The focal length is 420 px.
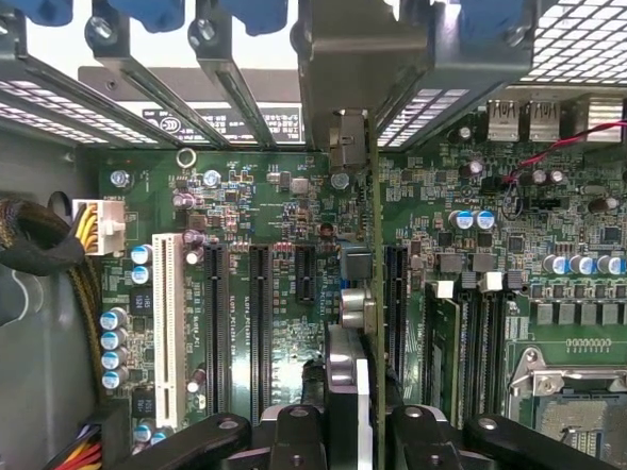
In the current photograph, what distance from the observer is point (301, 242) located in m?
0.193

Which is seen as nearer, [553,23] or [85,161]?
[553,23]

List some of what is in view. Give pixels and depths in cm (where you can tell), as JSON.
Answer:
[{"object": "motherboard", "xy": [271, 200], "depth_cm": 19.3}, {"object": "gpu", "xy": [350, 307]}, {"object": "processor socket", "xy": [584, 414], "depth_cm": 19.4}]

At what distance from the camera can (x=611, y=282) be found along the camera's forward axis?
0.634 feet

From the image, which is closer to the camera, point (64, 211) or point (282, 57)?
point (282, 57)

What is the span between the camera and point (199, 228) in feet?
0.629

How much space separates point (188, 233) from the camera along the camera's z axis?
0.184 metres

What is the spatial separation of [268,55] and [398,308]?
0.132m

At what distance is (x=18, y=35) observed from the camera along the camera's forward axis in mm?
84

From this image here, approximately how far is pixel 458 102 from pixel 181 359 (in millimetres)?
156

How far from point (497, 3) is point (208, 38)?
0.176 ft

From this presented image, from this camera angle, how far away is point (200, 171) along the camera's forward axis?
19.2 centimetres

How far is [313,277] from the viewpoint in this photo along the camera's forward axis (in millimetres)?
188

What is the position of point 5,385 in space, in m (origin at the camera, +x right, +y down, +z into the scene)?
(-0.107, 0.052, 0.145)

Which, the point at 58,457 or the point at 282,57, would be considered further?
the point at 58,457

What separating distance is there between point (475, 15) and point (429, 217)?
124 mm

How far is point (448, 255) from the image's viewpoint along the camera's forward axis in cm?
19.0

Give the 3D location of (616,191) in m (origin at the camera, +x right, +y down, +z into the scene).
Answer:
(0.142, -0.020, 0.192)
